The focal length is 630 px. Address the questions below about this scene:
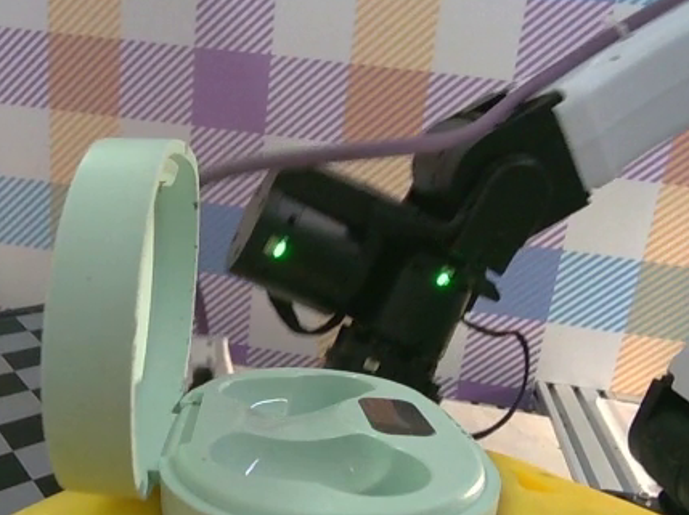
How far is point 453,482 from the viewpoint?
0.065 metres

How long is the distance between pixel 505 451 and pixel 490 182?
394mm

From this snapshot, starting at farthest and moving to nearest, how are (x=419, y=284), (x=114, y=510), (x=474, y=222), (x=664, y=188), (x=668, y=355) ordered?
(x=668, y=355) → (x=664, y=188) → (x=419, y=284) → (x=474, y=222) → (x=114, y=510)

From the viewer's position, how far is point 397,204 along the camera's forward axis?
1.009ft

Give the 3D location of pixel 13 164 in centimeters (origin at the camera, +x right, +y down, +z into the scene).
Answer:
(-40.9, -11.5, 76.2)

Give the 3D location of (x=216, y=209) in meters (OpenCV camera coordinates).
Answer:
(-0.154, -0.058, 0.750)

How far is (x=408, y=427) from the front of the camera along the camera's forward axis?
79mm

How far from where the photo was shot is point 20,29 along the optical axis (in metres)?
0.717

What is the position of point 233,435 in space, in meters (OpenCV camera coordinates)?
(-0.013, 0.020, 0.072)

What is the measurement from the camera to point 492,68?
2.227ft

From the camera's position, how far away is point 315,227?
0.297 m

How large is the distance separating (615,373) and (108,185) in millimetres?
783

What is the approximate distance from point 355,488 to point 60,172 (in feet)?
2.578

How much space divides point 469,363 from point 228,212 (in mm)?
341

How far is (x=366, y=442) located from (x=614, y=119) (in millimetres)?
276

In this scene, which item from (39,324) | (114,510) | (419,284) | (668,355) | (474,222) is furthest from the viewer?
(668,355)

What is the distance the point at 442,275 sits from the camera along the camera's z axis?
31.1 cm

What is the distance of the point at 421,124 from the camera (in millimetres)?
701

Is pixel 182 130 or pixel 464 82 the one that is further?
pixel 182 130

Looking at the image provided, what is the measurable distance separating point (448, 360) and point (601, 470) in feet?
0.727

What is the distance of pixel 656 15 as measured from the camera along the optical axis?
32.5cm

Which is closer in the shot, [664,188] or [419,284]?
[419,284]

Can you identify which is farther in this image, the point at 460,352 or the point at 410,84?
the point at 460,352
